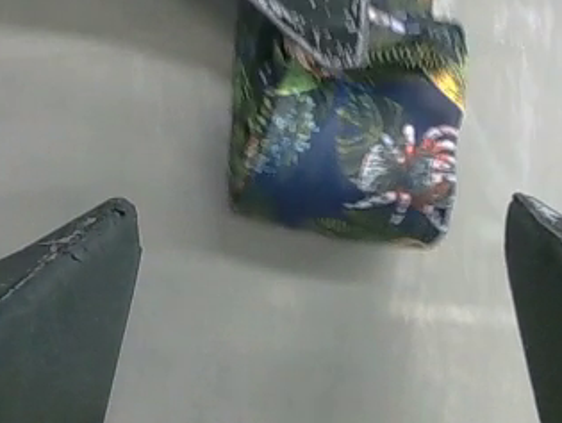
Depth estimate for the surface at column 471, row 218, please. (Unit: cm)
20.4 centimetres
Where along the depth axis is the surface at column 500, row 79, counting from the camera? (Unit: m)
0.207 metres
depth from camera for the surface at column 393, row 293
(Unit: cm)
20.0 centimetres
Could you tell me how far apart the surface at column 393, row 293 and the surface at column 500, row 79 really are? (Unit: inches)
2.9 inches
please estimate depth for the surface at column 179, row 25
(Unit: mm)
197 millimetres
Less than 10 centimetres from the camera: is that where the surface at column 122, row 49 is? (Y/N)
N
